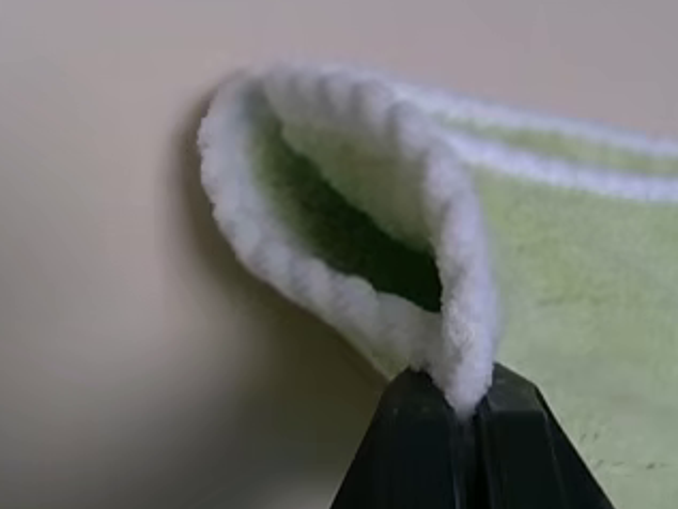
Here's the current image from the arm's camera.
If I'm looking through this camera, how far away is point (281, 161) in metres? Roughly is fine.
The depth of point (281, 161) is 0.15 metres.
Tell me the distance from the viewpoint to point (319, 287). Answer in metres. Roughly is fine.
Point (319, 287) sits 0.13 metres from the camera.
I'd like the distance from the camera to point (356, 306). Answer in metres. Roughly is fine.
Point (356, 306) is at a depth of 0.13 metres.
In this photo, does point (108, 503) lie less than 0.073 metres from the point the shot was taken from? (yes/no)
No
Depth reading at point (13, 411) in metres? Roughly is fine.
Point (13, 411) sits 0.13 metres from the camera.
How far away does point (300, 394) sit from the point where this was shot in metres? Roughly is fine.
Seen from the camera, point (300, 394) lies at a depth of 0.15 metres.
